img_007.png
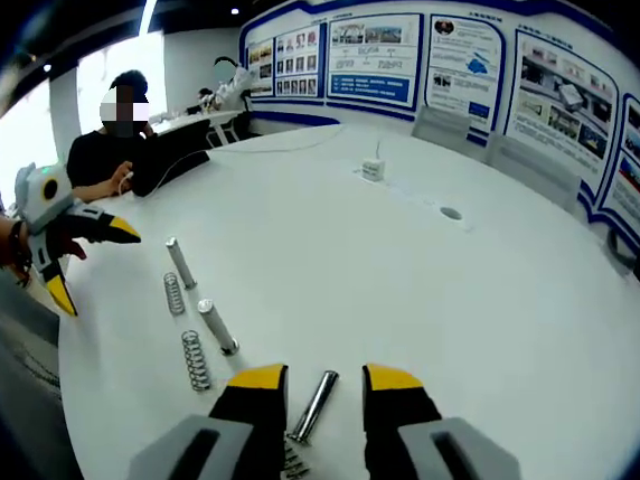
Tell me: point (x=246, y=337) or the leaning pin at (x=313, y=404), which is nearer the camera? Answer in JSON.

{"estimate": "leaning pin at (x=313, y=404)"}

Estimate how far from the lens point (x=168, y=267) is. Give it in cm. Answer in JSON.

{"estimate_cm": 24.2}

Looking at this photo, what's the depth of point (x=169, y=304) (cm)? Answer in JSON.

{"estimate_cm": 19.5}

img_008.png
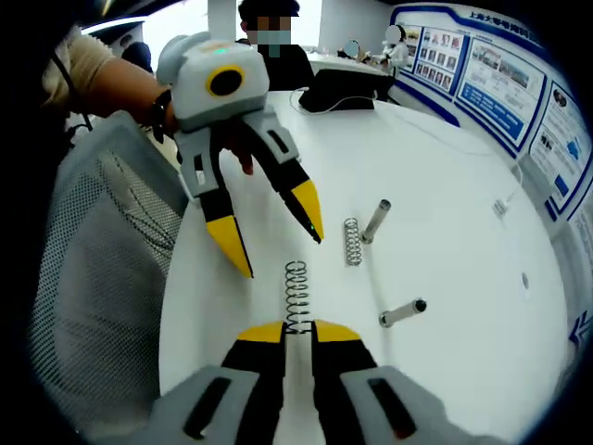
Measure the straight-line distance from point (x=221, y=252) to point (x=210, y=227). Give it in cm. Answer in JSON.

{"estimate_cm": 7.3}

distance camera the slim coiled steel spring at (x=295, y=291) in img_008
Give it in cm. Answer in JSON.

{"estimate_cm": 17.4}

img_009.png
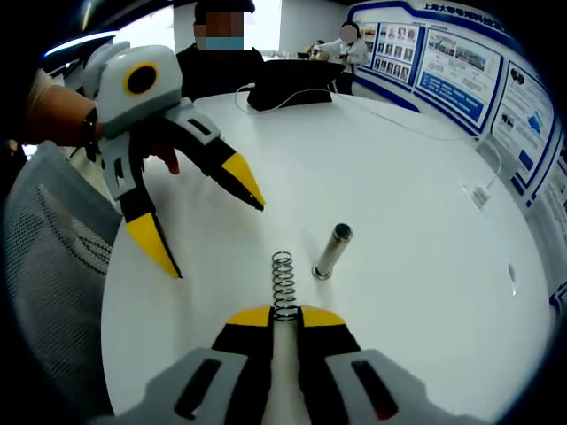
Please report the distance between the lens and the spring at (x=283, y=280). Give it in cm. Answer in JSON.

{"estimate_cm": 14.1}

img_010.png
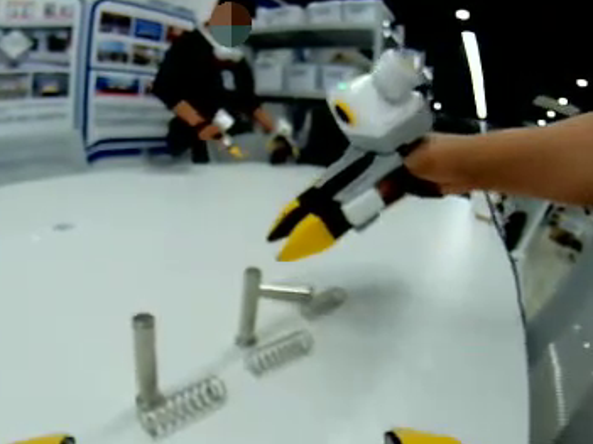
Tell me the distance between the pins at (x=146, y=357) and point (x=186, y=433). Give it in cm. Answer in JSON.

{"estimate_cm": 4.7}

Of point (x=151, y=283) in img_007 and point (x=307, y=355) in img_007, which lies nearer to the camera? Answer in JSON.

{"estimate": "point (x=307, y=355) in img_007"}

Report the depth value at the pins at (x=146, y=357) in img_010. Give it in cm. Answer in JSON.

{"estimate_cm": 16.0}

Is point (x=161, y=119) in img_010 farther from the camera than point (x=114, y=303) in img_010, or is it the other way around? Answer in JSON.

{"estimate": "point (x=161, y=119) in img_010"}

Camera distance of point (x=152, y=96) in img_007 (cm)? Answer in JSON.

{"estimate_cm": 266.8}

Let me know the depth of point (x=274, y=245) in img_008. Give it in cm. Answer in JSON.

{"estimate_cm": 20.1}

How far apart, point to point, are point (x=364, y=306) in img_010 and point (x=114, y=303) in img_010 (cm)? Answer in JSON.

{"estimate_cm": 23.6}

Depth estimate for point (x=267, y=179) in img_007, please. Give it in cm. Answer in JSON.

{"estimate_cm": 44.2}

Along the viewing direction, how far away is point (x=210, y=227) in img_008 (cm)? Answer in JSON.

{"estimate_cm": 12.6}

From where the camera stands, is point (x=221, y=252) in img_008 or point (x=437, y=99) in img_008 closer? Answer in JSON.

{"estimate": "point (x=221, y=252) in img_008"}

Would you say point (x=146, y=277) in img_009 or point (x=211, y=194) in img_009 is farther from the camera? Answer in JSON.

{"estimate": "point (x=211, y=194) in img_009"}

